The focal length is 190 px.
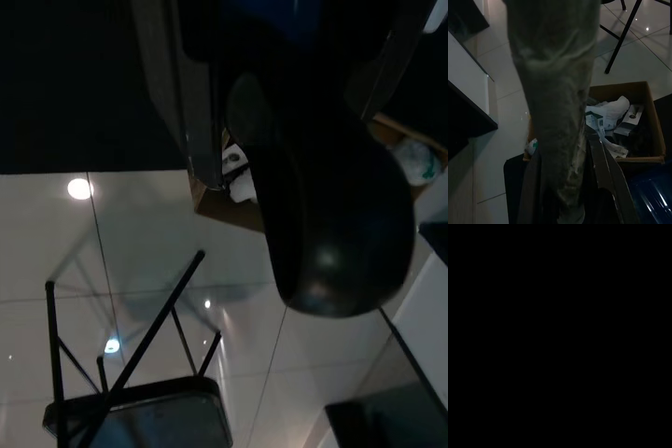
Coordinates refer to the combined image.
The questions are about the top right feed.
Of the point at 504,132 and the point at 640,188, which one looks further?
the point at 504,132

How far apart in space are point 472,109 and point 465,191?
35.5 cm

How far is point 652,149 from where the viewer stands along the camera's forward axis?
588 millimetres

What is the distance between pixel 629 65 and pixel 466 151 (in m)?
0.90

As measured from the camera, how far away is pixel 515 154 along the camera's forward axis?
79.9 cm

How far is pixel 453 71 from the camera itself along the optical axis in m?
0.76

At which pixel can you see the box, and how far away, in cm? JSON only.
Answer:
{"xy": [627, 126], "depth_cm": 63.2}

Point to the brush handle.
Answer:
(559, 121)

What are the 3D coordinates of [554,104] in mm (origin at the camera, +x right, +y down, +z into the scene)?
(-2, -2, 55)

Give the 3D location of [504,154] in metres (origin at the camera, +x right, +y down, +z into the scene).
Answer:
(-0.251, 0.191, 0.814)

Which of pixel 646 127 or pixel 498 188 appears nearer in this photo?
pixel 646 127

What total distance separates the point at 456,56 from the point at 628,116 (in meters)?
0.78

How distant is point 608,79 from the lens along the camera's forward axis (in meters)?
0.88

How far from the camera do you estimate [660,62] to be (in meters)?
0.86

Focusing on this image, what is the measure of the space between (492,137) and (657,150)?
697 millimetres

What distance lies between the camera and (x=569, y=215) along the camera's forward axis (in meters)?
0.07

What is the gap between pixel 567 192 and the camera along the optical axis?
65 millimetres

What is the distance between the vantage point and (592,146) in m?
0.07

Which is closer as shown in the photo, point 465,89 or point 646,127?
point 646,127
